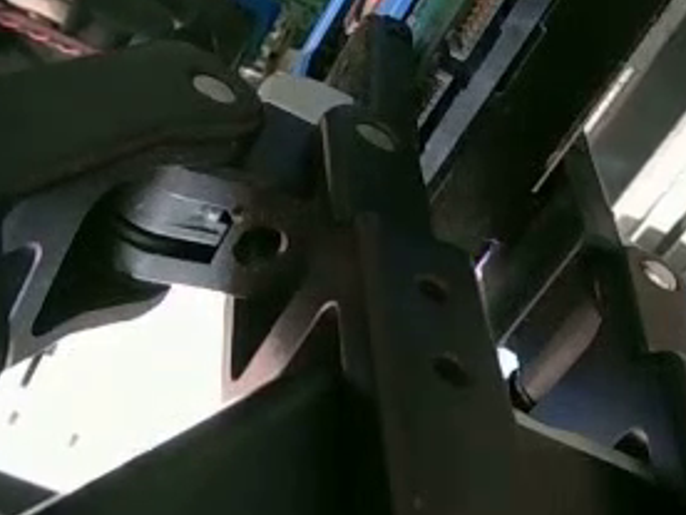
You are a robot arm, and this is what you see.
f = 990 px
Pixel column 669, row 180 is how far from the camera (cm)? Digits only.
51.6
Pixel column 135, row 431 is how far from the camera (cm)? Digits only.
64.3
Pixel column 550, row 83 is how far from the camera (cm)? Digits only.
13.4
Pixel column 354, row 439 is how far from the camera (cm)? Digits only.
8.0
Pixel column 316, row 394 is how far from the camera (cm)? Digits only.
8.5
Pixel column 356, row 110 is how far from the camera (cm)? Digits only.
12.6
